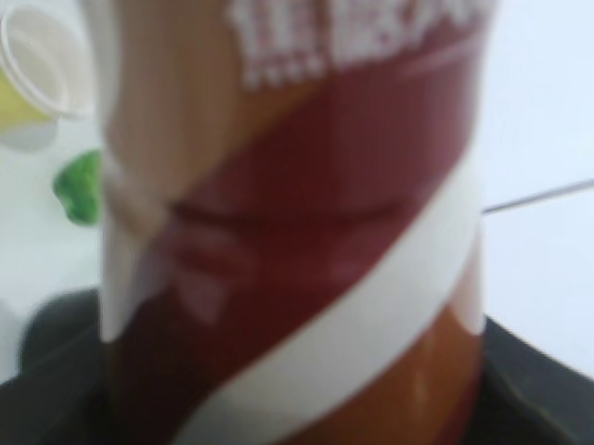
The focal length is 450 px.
[request] In three-dimensional space, how far apart are pixel (571,387) and pixel (87,425)?
[reply] 6.9 centimeters
[request] In three-dimensional space, how far apart are pixel (121,422) and pixel (473,356)?
[reply] 5.9 centimeters
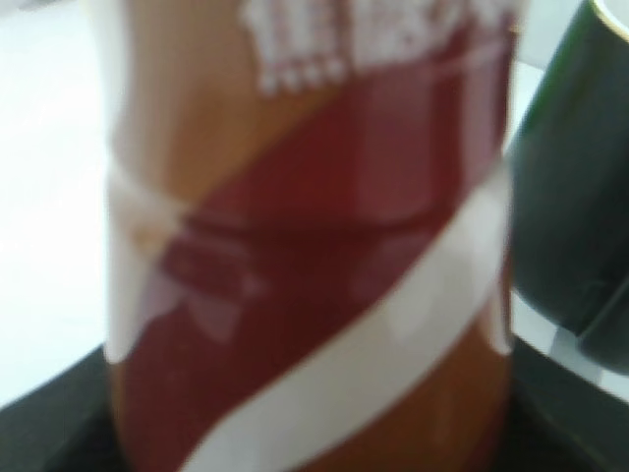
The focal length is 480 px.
[request] In three-dimensional space, how far apart are pixel (59,391) and pixel (88,448)?
[reply] 1.6 centimeters
[request] In three-dimensional space, how far apart are pixel (578,385) and pixel (95,433)?
[reply] 7.0 centimeters
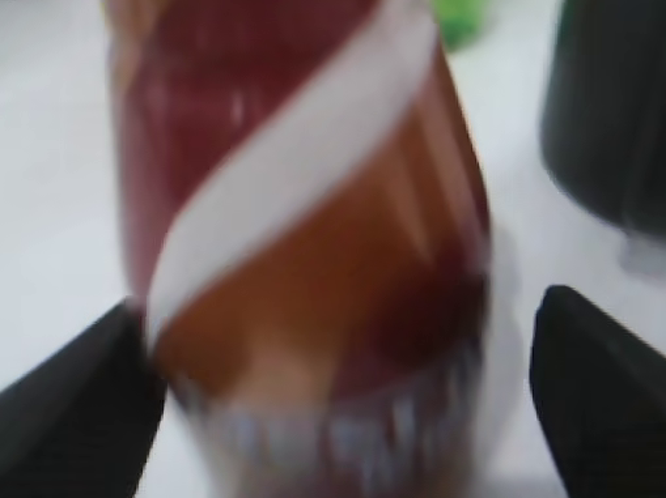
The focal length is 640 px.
[request] In three-dimensional space, how far apart are pixel (598,486) and pixel (66,280)?
[reply] 23.5 centimeters
[request] In three-dimensional space, how far apart are pixel (75,496) and pixel (534,446)?
[reply] 6.5 centimeters
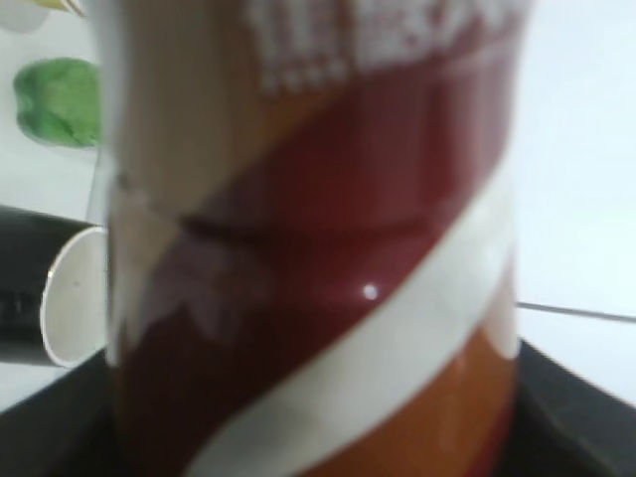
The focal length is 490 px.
[request] In three-dimensional space, how far apart are pixel (1,123) and pixel (522,348)?
[reply] 37.8 centimeters
[request] In three-dimensional space, how far apart are pixel (502,403) and pixel (539,397)?
[reply] 0.6 centimeters
